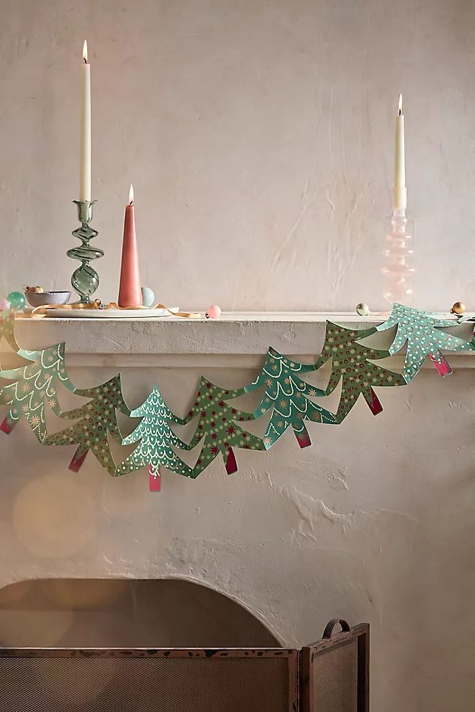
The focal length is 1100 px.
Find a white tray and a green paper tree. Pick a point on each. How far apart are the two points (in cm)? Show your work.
White tray: at (109, 314), depth ≈ 184.0 cm
Green paper tree: at (287, 399), depth ≈ 181.6 cm
Offset in the image plane ≈ 32.8 cm
Depth offset = 184.0 − 181.6 = 2.4 cm
Total distance = √(offset in the image plane² + depth offset²) = √(32.8² + 2.4²) = 32.9 cm
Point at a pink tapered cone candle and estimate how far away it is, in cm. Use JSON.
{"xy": [129, 261], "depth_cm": 192.4}
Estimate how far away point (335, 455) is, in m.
1.877
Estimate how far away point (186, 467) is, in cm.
181.1
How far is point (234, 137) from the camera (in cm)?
214.5
